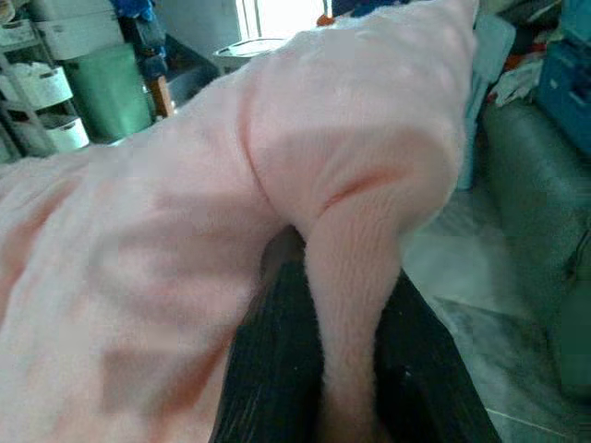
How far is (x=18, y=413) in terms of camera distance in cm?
9.2

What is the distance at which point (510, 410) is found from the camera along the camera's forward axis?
855mm

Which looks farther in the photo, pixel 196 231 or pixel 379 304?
pixel 196 231

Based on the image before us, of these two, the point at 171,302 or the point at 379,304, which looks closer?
the point at 379,304

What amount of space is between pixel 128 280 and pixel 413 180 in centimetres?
7.3

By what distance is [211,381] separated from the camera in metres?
0.086

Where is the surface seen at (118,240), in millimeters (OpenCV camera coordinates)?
(-48, 5, 101)

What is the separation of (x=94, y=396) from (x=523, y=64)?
4.892 ft

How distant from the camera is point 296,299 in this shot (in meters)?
0.062

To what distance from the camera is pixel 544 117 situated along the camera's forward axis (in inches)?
40.00

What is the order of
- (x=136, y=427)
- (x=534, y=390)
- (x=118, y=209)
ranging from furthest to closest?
(x=534, y=390)
(x=118, y=209)
(x=136, y=427)

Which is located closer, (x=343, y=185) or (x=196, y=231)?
(x=343, y=185)

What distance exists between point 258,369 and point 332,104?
64mm

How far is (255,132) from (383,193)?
1.85 inches

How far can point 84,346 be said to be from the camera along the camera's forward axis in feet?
0.296

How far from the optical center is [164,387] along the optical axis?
0.084 m

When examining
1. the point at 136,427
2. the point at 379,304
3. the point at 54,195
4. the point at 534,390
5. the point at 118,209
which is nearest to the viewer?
the point at 379,304

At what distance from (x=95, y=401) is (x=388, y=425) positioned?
66mm

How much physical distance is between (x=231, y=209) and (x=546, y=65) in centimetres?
127.1

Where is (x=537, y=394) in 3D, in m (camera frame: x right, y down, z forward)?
(0.566, 0.402, 0.872)

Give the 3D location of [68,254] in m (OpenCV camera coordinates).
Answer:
(-0.067, 0.009, 0.110)

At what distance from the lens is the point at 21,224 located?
0.433ft

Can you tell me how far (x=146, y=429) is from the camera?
0.265 ft
